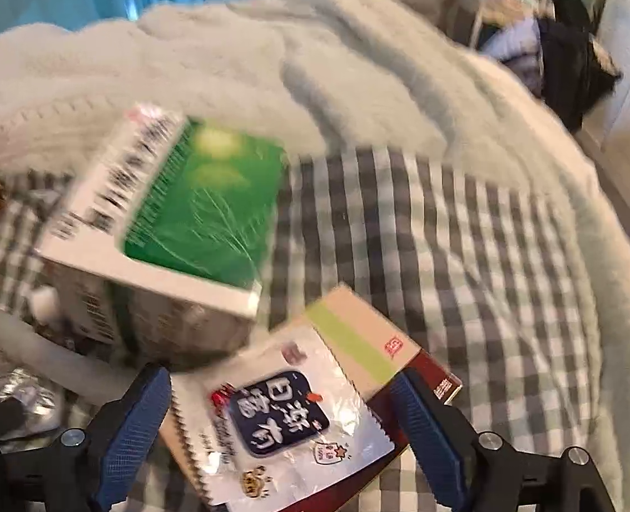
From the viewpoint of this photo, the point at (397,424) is 0.11 m away.
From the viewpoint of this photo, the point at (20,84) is 0.32 m away.
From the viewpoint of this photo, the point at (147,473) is 0.12 m away.
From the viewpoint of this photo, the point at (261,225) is 0.12 m away.
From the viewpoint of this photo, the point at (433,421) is 0.08 m away.
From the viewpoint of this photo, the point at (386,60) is 0.32 m away.
